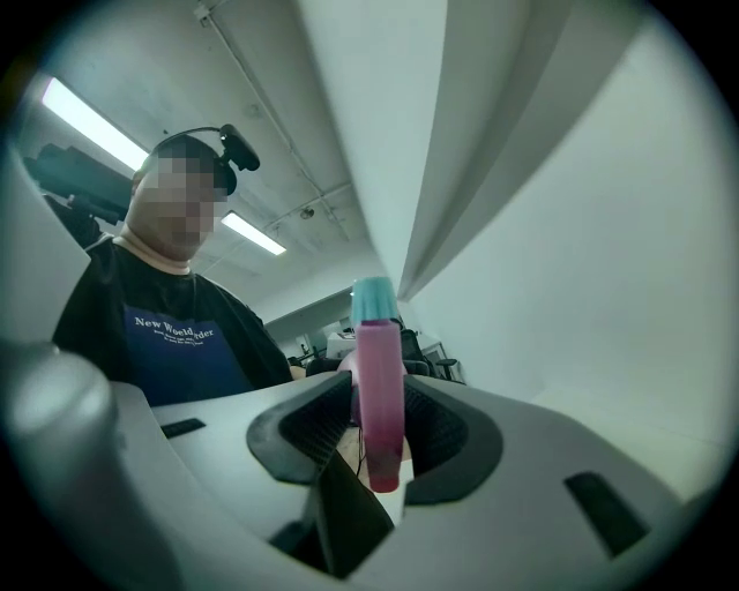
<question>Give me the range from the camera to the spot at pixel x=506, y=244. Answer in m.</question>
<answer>0.398 m</answer>
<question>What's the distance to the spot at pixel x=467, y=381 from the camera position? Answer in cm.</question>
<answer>117.6 cm</answer>
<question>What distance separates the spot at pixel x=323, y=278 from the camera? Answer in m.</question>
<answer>3.471 m</answer>
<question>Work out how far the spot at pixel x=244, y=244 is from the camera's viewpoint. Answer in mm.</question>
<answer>2553 mm</answer>
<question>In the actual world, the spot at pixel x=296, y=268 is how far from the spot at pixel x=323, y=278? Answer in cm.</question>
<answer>71.8 cm</answer>
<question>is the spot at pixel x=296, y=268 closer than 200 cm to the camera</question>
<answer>No</answer>
